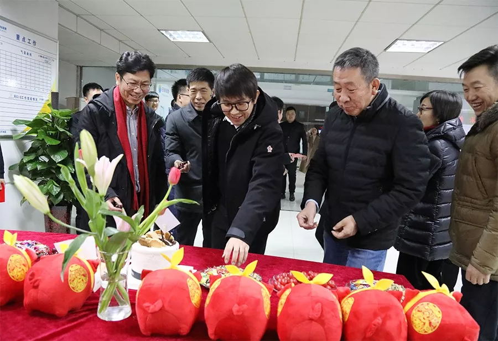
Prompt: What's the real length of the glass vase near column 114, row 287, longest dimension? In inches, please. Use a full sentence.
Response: Lengthwise, the glass vase near column 114, row 287 comes in at around 7.7 inches.

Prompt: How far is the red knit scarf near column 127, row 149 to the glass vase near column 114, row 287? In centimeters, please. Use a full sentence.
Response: Taking depth into account, the red knit scarf near column 127, row 149 and the glass vase near column 114, row 287 are 114.5 centimeters apart.

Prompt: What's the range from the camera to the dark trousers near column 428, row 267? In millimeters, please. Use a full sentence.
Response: The dark trousers near column 428, row 267 appears at a camera distance of 2439 millimeters.

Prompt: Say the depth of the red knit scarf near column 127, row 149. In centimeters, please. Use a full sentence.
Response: The range from the camera to the red knit scarf near column 127, row 149 is 227.0 centimeters.

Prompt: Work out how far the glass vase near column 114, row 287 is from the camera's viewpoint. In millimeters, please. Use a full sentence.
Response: The camera sees the glass vase near column 114, row 287 at a depth of 1244 millimeters.

